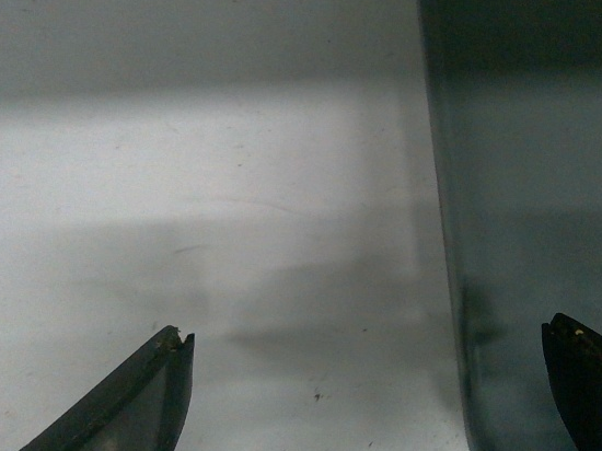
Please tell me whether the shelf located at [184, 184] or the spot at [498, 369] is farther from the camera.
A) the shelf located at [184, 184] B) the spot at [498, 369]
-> A)
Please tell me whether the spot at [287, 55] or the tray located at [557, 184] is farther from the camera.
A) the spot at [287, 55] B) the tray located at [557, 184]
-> A)
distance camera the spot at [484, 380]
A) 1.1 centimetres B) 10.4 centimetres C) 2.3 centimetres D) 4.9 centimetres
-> B)
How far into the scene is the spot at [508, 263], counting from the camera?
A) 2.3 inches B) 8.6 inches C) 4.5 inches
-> C)
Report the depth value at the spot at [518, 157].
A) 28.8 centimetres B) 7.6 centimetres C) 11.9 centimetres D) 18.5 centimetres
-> C)
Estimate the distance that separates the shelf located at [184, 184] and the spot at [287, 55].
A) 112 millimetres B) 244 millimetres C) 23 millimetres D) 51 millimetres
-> D)
